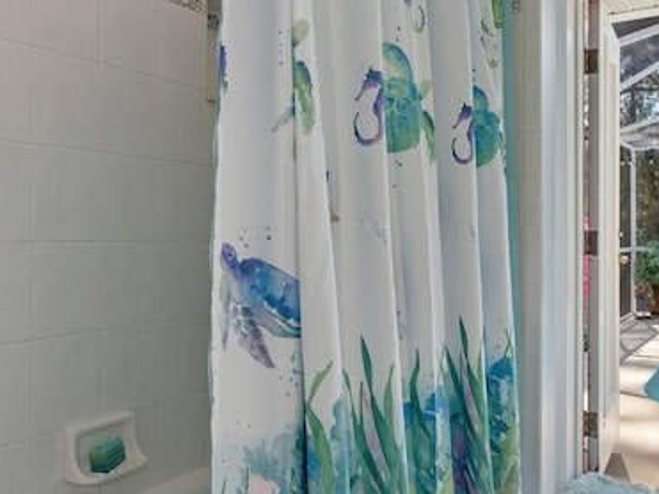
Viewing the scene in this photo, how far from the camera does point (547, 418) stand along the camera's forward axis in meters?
1.83

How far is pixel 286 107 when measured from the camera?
0.96m

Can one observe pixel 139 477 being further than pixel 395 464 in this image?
Yes

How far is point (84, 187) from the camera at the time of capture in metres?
1.51

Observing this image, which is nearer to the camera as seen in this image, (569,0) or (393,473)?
(393,473)

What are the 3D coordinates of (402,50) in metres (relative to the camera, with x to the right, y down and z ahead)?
(0.14, -0.38, 1.20)

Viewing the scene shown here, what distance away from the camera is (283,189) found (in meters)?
0.97

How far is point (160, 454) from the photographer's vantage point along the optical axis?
1683mm

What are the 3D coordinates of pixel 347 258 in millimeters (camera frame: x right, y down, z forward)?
(34, 20, 1101)

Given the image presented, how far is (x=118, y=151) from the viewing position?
158cm

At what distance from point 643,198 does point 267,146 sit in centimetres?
694

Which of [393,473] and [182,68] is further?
[182,68]

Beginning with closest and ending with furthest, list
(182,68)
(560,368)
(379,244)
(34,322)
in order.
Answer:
(379,244) → (34,322) → (182,68) → (560,368)

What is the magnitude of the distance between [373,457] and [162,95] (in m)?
1.07

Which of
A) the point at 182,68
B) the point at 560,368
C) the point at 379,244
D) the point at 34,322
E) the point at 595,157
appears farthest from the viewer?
the point at 595,157

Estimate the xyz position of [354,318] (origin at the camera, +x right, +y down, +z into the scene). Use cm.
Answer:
(5, 12, 110)

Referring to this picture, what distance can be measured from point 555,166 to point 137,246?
4.08ft

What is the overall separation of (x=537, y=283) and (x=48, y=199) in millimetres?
1271

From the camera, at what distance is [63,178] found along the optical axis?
4.83 feet

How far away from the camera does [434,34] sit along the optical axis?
138 centimetres

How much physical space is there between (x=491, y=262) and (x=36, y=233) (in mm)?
1015

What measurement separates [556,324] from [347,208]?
127cm

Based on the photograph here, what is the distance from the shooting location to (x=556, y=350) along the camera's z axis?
6.53 ft
